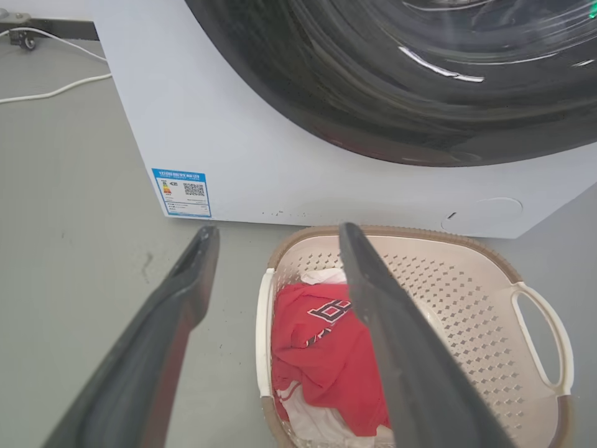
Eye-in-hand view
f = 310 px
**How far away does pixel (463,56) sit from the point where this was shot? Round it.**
~0.26 metres

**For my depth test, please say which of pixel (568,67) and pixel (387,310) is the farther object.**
pixel (568,67)

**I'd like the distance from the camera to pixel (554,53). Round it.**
~0.25 metres

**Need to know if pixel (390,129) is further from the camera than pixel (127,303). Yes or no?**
no

